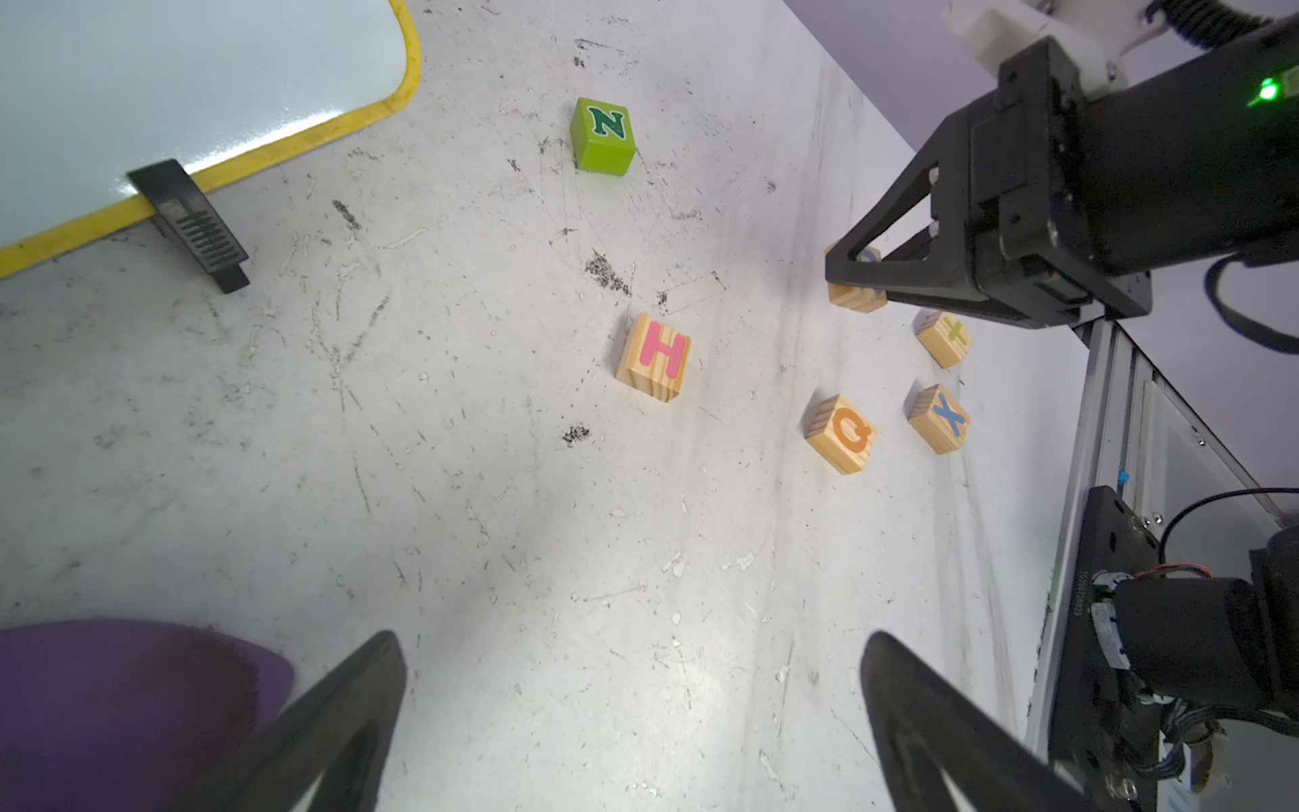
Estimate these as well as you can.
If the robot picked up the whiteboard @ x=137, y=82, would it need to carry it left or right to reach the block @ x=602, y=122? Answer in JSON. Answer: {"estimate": "right"}
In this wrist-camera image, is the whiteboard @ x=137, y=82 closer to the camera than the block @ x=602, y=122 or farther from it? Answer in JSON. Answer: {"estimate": "closer"}
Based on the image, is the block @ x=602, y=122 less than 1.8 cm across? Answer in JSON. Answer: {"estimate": false}
